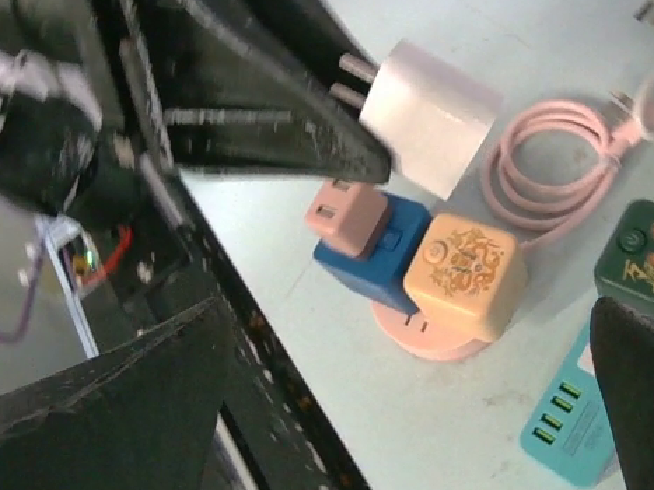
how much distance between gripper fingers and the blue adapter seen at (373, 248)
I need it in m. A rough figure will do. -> about 0.22 m
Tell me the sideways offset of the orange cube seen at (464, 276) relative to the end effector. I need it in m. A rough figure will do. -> right by 0.03 m
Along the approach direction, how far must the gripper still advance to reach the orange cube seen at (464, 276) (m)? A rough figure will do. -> about 0.12 m
